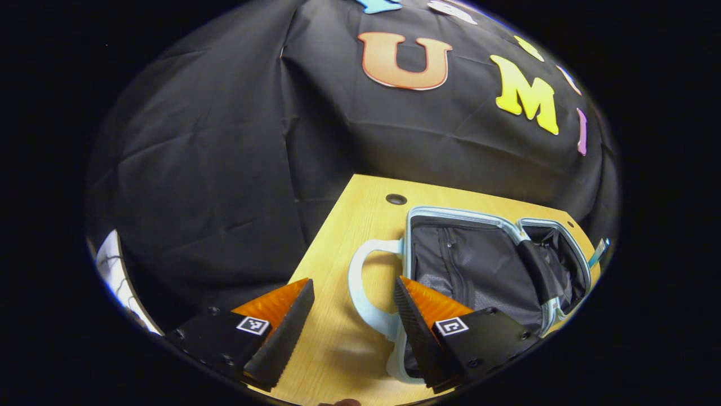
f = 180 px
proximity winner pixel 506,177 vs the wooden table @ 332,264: The wooden table @ 332,264
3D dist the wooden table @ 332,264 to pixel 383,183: 341mm
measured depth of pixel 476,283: 165mm
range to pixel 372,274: 220mm
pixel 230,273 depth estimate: 489mm
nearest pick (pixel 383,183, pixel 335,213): Pixel 335,213
